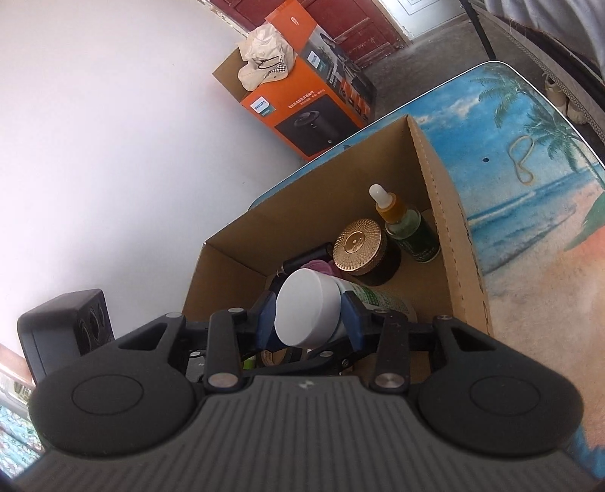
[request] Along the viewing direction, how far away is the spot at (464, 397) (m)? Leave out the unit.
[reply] 0.046
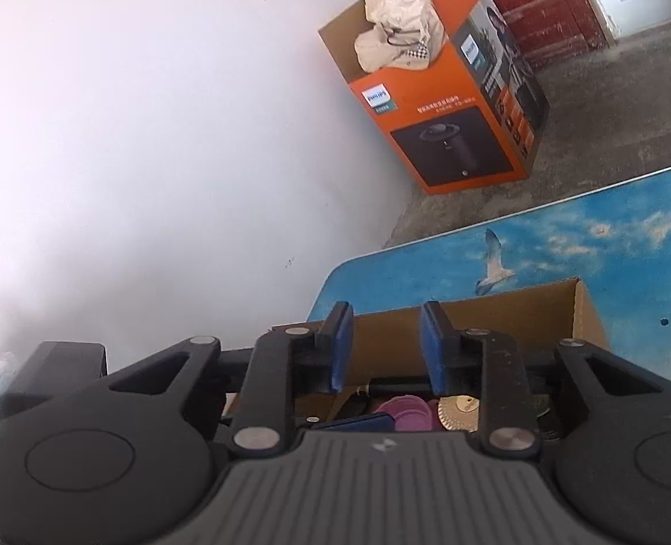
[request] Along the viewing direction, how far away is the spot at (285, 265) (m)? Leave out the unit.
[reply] 1.265
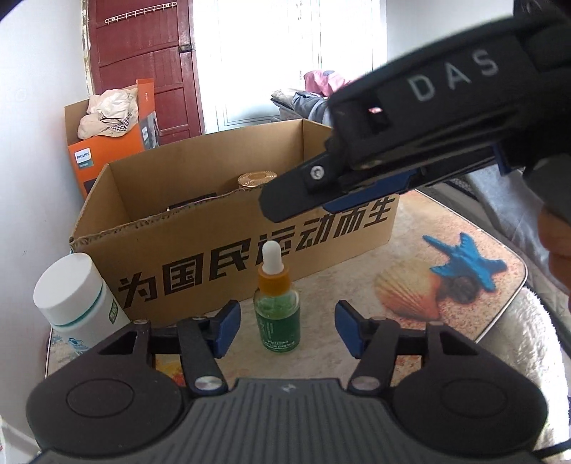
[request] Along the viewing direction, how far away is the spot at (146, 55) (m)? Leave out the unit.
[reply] 1.403
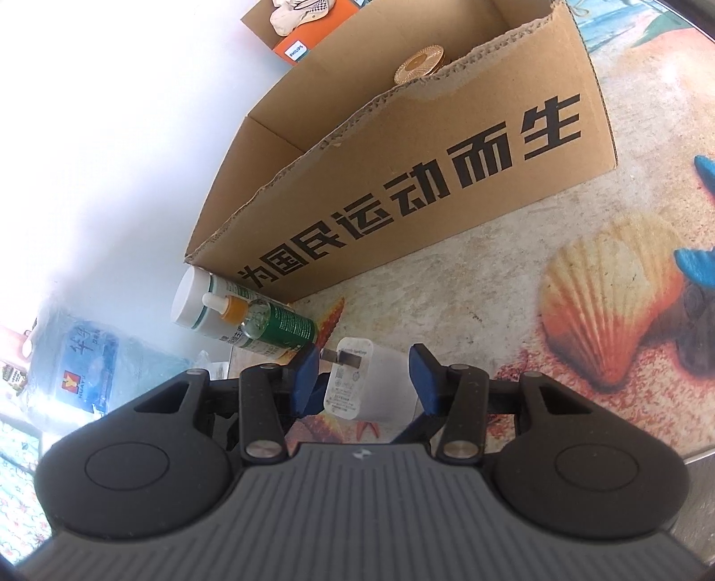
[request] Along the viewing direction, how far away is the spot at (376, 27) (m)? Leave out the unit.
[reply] 0.271
